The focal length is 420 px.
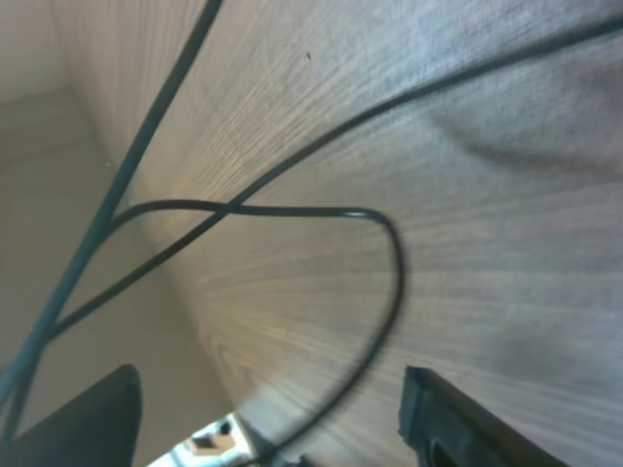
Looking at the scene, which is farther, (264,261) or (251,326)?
(251,326)

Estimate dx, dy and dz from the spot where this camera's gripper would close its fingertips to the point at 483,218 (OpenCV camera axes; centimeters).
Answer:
(6.7, -4.0, 5.6)

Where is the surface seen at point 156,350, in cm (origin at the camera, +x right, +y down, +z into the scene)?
(-32.7, 24.7, 86.1)

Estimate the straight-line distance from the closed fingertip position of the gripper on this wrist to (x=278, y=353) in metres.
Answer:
0.356

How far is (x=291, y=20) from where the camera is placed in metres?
0.184

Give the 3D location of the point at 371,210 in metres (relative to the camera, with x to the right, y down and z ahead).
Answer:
(0.028, -0.011, 0.199)

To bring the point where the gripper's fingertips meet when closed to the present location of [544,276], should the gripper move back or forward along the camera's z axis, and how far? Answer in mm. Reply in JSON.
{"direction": "forward", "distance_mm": 48}

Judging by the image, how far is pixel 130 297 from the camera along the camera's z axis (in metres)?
0.850

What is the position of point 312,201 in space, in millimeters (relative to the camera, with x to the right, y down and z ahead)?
(0, -18, 241)

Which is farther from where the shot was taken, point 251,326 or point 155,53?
point 251,326

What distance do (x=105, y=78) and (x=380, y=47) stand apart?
1.631 ft

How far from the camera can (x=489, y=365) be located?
183 mm

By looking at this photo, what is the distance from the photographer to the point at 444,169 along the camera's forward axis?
0.507 ft

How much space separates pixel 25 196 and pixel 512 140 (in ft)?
2.995

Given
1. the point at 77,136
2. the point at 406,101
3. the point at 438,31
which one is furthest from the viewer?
the point at 77,136

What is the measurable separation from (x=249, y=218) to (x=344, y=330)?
115mm

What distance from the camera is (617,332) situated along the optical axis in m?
0.131

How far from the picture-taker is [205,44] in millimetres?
259

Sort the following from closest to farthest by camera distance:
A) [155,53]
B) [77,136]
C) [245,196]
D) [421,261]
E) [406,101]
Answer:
[406,101], [421,261], [245,196], [155,53], [77,136]

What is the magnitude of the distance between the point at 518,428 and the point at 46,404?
86.6 cm

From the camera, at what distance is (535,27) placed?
0.111 metres

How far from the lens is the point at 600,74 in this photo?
0.344 feet

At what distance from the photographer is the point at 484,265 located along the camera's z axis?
0.160 m

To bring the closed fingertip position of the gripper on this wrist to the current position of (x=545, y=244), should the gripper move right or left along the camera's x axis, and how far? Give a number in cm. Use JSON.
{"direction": "right", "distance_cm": 8.1}

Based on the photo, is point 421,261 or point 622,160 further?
point 421,261

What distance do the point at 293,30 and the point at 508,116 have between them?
0.105m

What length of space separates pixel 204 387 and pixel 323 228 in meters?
0.772
